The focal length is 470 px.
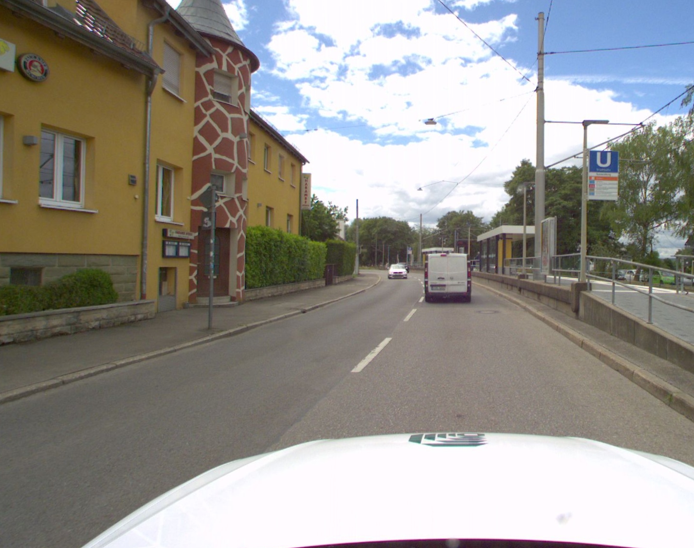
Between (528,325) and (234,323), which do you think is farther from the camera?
(234,323)

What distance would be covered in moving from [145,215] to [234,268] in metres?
3.93

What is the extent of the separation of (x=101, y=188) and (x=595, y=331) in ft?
36.3

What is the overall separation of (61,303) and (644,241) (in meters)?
36.4

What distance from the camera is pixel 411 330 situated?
10.6 metres

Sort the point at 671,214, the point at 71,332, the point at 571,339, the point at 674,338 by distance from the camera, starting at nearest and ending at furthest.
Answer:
1. the point at 674,338
2. the point at 571,339
3. the point at 71,332
4. the point at 671,214

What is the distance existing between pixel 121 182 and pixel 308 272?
13676 millimetres

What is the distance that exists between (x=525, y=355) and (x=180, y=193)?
1116cm

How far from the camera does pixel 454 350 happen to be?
792 cm

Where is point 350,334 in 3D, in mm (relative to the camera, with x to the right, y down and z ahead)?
(163, 1269, 10085)

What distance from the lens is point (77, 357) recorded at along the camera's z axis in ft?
27.2

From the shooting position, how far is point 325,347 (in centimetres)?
879

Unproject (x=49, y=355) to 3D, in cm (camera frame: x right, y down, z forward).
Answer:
(-446, 123, 838)

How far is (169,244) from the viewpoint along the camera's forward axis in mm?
13930

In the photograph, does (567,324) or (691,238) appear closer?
(567,324)

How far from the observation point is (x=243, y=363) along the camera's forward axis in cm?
761

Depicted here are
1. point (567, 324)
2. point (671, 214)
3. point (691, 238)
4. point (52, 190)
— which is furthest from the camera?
point (671, 214)

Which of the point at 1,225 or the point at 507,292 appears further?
the point at 507,292

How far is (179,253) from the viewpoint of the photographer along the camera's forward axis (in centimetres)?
1449

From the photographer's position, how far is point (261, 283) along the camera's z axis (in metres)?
18.8

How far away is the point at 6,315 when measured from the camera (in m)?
9.40

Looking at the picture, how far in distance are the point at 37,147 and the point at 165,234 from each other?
3.74 meters

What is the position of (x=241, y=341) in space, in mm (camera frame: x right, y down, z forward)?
(-1980, 1320, 9971)
